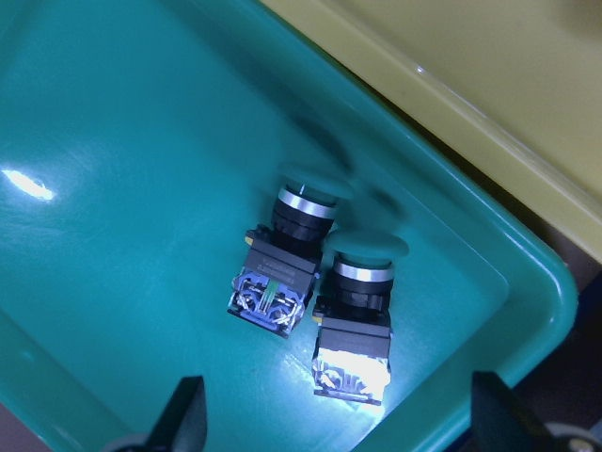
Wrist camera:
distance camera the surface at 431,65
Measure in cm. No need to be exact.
The z-distance from the camera to the surface at 431,65 is 21 centimeters.

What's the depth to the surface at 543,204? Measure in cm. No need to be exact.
The surface at 543,204 appears at a camera distance of 18 centimeters.

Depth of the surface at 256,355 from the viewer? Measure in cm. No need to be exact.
The surface at 256,355 lies at roughly 24 centimeters from the camera.

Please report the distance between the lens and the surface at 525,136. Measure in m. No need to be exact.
In this image, the depth of the surface at 525,136 is roughly 0.21 meters.

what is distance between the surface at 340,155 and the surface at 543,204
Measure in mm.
The 3D distance between the surface at 340,155 and the surface at 543,204 comes to 93 millimeters.

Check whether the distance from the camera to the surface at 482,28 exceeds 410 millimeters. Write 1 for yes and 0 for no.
0

